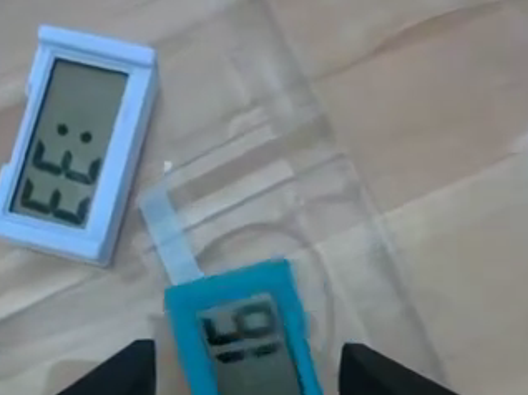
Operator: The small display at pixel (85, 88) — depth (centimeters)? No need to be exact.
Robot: 15cm
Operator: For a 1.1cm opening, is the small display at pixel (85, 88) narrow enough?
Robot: no
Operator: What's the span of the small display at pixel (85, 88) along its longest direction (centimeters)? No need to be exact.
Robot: 5cm
